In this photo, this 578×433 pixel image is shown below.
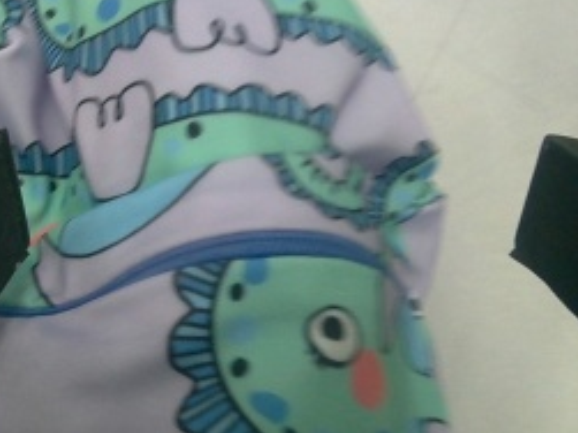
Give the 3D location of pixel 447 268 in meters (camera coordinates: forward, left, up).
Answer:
(0.182, -0.055, -0.018)

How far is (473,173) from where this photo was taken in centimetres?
19.8

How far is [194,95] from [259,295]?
4.1 cm

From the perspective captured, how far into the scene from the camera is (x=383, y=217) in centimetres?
12.6

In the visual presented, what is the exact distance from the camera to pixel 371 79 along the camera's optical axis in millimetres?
119

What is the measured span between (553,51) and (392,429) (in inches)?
8.36

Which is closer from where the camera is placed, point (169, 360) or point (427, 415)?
point (169, 360)

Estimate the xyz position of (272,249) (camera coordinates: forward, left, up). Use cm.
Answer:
(7.7, 0.3, -0.5)

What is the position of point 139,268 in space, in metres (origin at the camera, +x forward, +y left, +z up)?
(0.077, 0.024, -0.008)

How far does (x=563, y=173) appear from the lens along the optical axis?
87mm

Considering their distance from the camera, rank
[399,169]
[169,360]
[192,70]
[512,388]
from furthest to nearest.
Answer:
[512,388], [399,169], [192,70], [169,360]

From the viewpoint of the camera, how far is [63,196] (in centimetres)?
10.7

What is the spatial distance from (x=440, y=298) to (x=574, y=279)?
0.305ft

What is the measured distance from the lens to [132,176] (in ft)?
0.299

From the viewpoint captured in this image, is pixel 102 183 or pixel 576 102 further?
pixel 576 102

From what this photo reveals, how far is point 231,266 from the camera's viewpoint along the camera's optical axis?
0.245 ft

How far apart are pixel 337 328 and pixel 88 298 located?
0.129 ft

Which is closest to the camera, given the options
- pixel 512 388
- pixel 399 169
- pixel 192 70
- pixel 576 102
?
pixel 192 70

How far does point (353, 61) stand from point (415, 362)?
0.065 metres

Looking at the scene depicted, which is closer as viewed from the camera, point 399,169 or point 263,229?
point 263,229

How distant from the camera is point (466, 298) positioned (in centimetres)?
18.0

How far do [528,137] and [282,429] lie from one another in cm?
18.5

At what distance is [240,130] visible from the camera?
0.090 m
